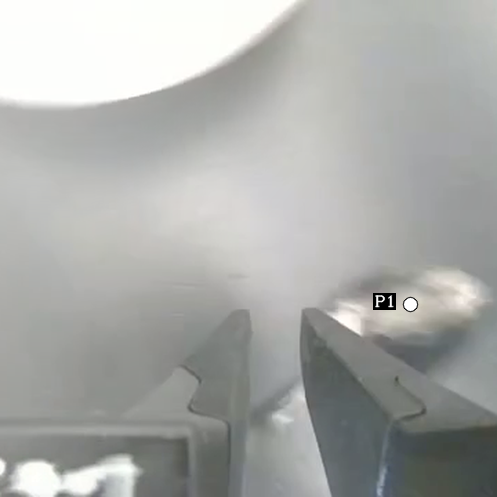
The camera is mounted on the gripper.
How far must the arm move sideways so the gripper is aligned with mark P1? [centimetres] Right: 6.7 centimetres
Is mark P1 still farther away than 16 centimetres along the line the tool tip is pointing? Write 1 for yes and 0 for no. 0
